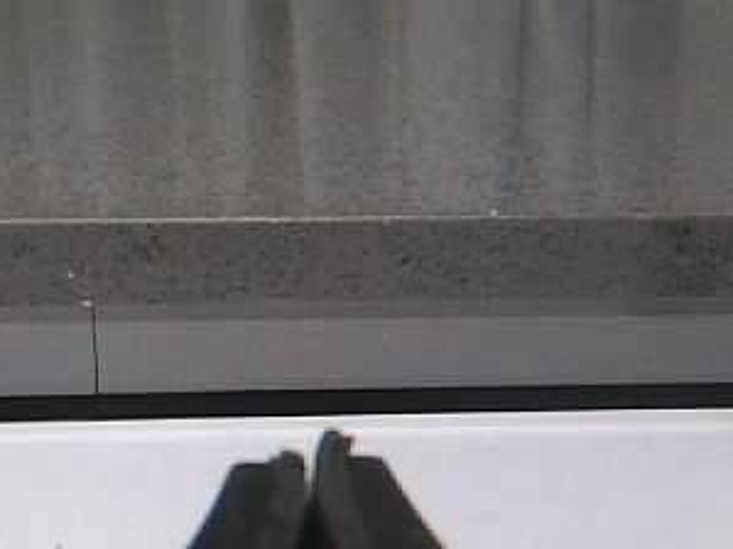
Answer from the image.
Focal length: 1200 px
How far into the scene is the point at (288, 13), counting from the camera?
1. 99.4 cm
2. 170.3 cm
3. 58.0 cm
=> 1.
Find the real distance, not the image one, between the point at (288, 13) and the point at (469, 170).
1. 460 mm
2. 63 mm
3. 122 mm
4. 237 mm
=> 1.
